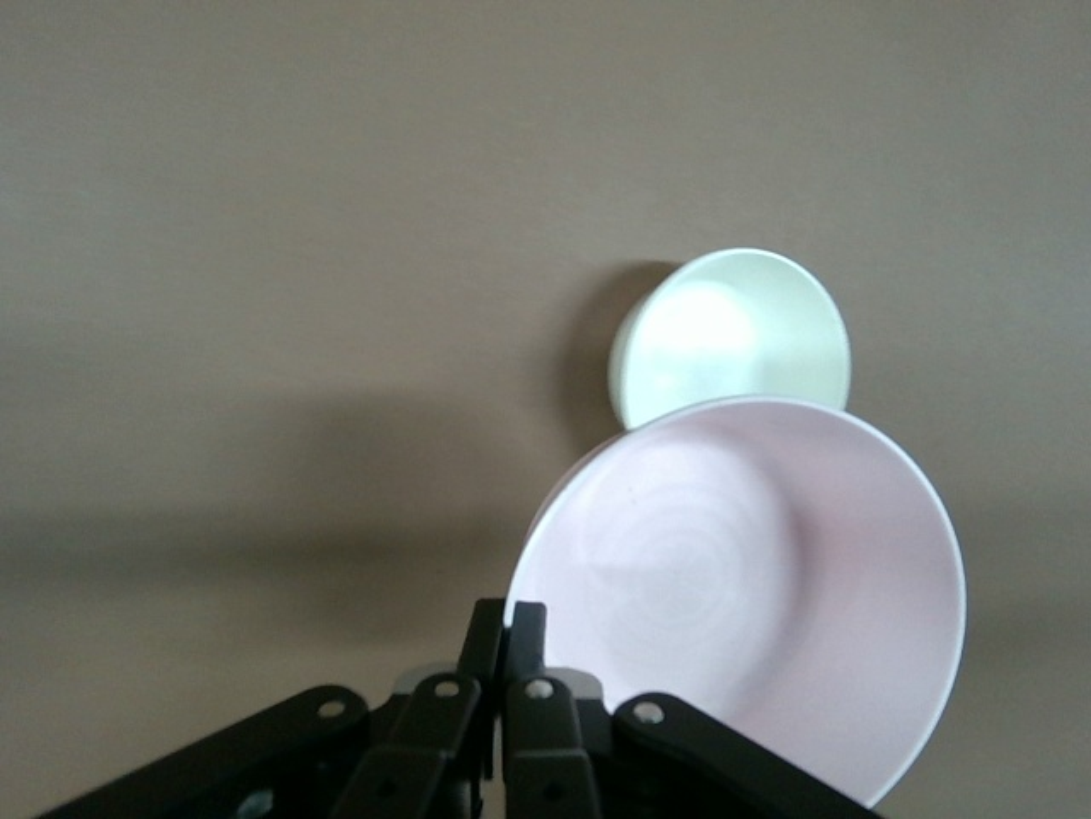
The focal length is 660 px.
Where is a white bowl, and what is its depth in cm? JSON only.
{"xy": [740, 323], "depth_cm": 33.0}
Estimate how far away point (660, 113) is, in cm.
32.0
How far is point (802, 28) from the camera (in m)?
0.334
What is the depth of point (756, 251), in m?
0.298
